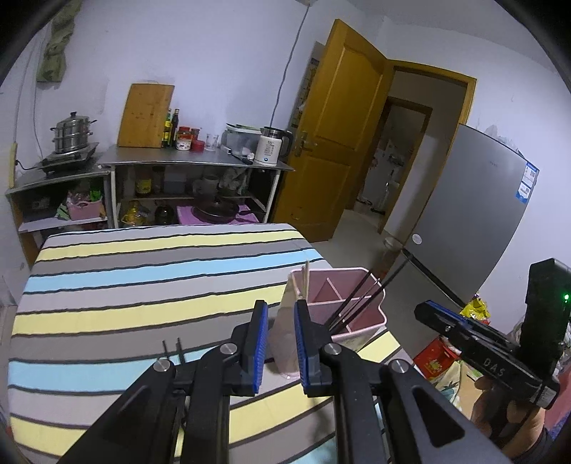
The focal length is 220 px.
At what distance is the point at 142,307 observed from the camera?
1.030 ft

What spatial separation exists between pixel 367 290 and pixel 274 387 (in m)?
0.213

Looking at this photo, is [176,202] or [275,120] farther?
[275,120]

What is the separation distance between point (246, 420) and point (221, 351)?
0.778 ft

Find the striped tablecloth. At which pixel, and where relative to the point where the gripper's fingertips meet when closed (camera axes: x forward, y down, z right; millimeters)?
(142, 285), offset (220, 34, -265)

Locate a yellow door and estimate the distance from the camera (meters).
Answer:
(342, 125), 1.476 meters

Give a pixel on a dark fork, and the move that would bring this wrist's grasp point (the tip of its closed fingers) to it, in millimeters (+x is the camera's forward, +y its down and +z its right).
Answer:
(181, 351), offset (149, 118, -152)

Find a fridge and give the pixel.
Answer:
(474,214)

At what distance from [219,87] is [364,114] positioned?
3.875 feet

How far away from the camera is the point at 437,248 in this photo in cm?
90.6

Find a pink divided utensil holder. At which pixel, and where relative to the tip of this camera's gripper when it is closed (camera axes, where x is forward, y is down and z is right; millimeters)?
(367, 319), offset (200, 81, 140)

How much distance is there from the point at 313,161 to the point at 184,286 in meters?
1.452

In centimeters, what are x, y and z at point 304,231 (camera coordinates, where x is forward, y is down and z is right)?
(200.0, -16.8, 19.3)

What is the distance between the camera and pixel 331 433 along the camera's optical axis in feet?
0.736

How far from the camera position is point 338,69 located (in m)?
1.130

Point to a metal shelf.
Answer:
[192,164]

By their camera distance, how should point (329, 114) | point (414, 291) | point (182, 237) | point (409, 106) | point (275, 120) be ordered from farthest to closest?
point (409, 106) → point (275, 120) → point (329, 114) → point (414, 291) → point (182, 237)

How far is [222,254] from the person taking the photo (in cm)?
50.0

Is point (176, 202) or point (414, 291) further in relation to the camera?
point (176, 202)

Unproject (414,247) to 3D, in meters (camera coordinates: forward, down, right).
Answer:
(1.020, -0.009, 0.700)

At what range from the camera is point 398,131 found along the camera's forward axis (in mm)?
2933

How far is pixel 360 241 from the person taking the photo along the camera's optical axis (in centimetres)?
254.7

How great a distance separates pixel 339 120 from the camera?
143.6 cm
